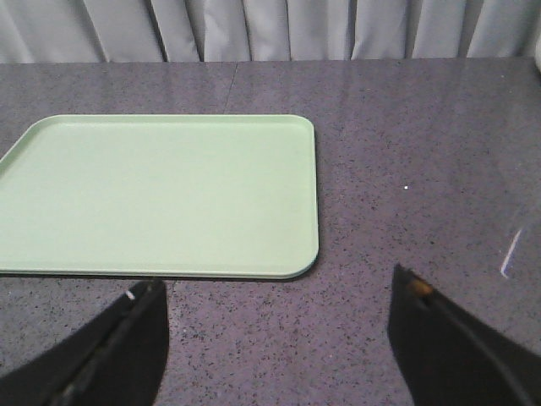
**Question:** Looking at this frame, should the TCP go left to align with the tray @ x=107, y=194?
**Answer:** Yes

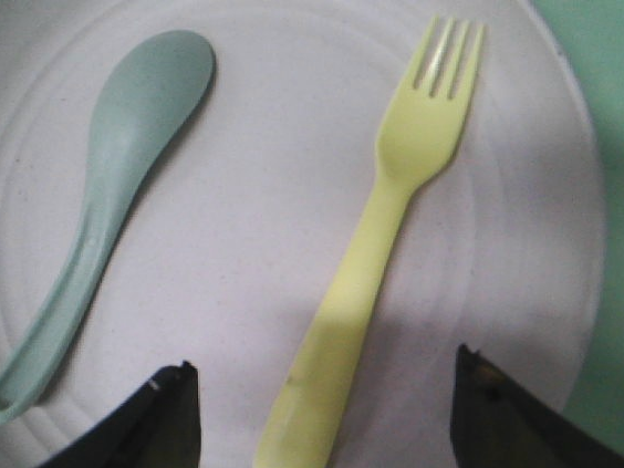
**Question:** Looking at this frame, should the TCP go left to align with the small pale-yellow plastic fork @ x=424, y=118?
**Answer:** No

